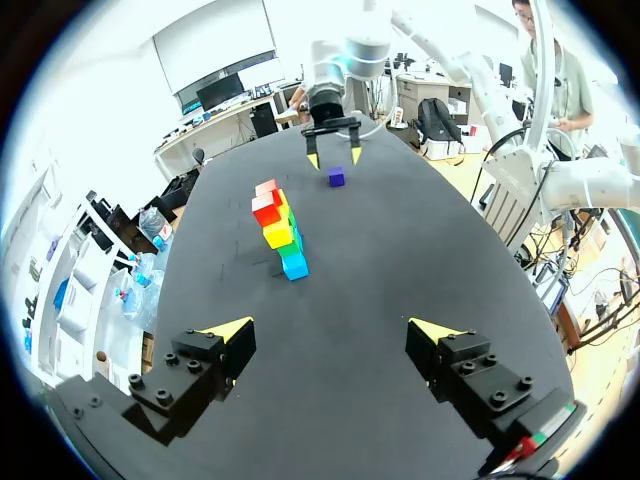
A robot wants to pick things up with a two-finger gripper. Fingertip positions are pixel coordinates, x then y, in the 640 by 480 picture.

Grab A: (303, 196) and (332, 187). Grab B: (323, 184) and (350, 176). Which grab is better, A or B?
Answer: B

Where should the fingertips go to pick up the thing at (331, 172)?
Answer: [[325, 182], [349, 178]]

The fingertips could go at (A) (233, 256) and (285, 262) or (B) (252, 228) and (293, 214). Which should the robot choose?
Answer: B

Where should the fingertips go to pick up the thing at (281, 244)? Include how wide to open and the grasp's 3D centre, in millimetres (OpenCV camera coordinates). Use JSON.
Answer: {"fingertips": [[253, 225], [290, 212]], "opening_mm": 54, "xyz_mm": [-80, -35, 280]}

